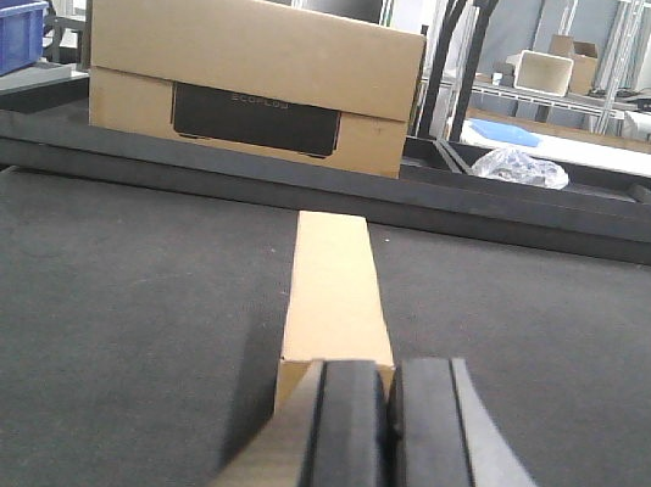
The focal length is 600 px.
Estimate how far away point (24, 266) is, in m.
0.62
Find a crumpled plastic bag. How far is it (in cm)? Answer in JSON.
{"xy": [521, 166], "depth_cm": 178.7}
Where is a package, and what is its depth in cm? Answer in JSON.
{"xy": [332, 284], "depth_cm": 36.2}
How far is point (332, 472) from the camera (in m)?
0.09
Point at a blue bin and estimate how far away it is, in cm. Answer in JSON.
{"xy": [18, 27], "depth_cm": 157.2}
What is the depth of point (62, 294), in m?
0.58
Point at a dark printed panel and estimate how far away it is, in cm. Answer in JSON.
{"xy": [254, 121], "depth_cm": 91.8}
